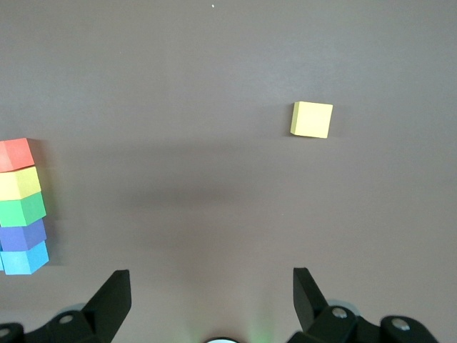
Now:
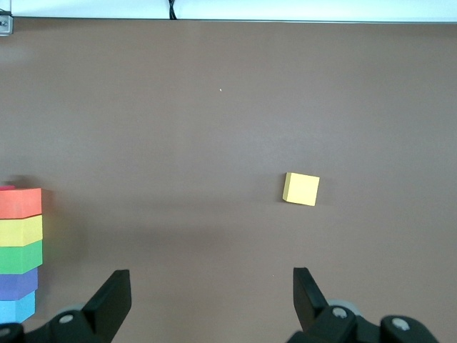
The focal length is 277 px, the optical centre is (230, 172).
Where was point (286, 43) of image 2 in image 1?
out of view
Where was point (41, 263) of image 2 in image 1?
[44, 214]
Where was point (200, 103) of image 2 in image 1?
[189, 24]
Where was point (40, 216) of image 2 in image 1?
[33, 168]
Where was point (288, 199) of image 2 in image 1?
[296, 133]
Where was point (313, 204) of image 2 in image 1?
[325, 136]
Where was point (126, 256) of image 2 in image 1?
[128, 202]
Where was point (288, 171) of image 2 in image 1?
[297, 100]
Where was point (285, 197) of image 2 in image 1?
[294, 131]
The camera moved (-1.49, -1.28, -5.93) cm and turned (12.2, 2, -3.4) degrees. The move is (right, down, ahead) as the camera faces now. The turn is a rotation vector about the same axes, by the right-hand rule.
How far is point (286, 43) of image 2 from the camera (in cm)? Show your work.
In image 1: out of view, so can't triangulate
Depth ≈ 63.6 cm
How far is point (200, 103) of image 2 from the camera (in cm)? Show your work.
In image 1: (189, 24)
Lens distortion: small
Corrected for the turn = (189, 24) rotated by (-12.2, -2, 3.4) degrees = (189, 90)
Parallax in y = 90 − 103 = -13 px
Pixels from centre = 90 − 172 = -82 px
Depth = (focal length × move down − pixels from centre × move ahead) / parallax = (277 × (-1.28) − (-82) × (-5.93)) / (-13) = (-354.56 − 486.26) / (-13) = -840.82 / (-13) = 64.7 cm
